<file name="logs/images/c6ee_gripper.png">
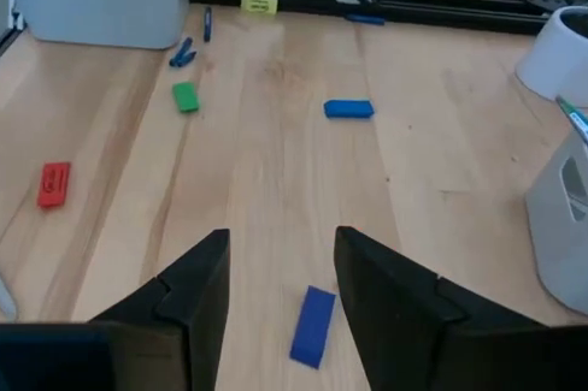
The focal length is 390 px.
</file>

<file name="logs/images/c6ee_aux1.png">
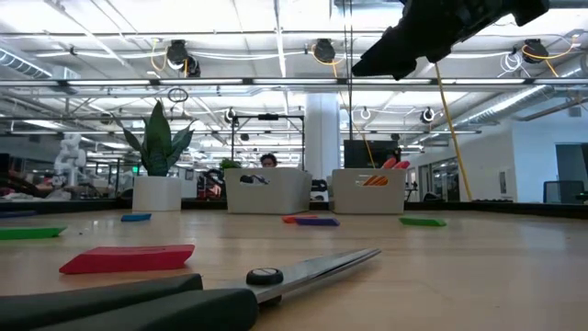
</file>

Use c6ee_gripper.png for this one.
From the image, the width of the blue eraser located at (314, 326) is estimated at 0.020 m.
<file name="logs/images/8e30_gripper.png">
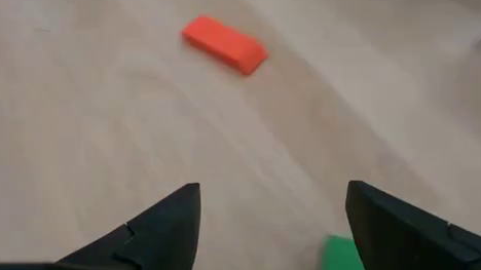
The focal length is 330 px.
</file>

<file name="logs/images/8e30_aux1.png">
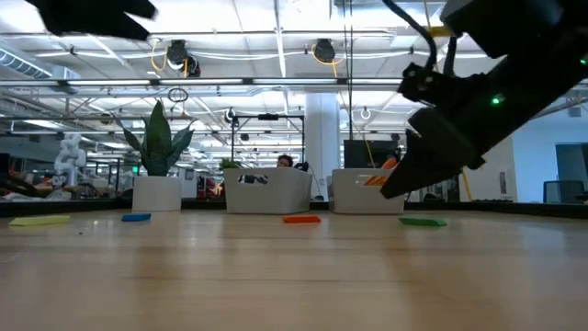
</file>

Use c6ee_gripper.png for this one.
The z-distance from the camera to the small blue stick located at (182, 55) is 0.452 m.
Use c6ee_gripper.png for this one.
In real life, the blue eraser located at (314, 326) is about 0.050 m long.
